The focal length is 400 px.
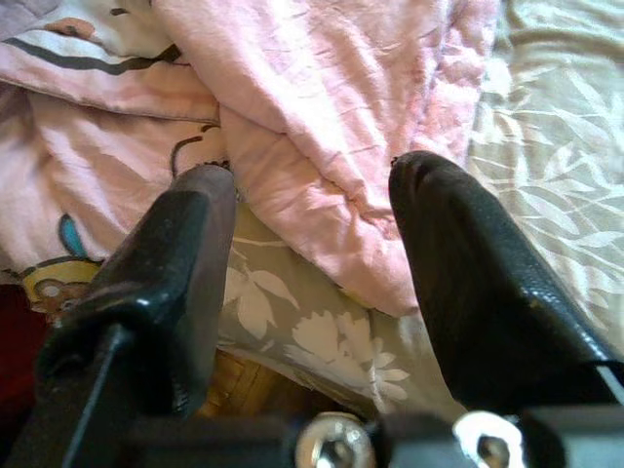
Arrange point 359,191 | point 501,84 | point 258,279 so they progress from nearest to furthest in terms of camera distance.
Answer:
point 359,191
point 258,279
point 501,84

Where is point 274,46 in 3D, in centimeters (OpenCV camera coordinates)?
(-2.2, -11.5, 24.2)

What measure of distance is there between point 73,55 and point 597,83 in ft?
1.233

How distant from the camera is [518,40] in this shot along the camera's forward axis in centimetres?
31.4

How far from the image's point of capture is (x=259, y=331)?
275mm

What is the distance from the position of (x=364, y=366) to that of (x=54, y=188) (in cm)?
22.9

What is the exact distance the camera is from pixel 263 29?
0.800 feet

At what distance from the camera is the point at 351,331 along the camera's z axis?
250mm

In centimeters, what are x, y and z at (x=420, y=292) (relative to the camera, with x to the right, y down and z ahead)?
(2.4, 1.4, 8.5)

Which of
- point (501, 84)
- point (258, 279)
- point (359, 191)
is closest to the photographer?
point (359, 191)

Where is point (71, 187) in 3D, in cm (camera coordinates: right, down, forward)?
(-15.1, -2.7, 24.7)

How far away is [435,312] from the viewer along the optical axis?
0.252 feet

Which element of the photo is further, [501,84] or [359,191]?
[501,84]

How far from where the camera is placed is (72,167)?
0.813ft

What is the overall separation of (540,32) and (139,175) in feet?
1.080

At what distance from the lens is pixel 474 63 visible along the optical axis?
0.917ft

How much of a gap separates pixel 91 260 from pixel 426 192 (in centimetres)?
24.4

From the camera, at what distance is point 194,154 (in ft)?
0.837

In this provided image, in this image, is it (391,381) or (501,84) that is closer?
(391,381)

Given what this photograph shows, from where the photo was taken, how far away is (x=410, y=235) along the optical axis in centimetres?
8.9

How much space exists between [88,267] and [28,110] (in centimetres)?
10.7

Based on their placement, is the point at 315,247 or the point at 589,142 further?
the point at 589,142
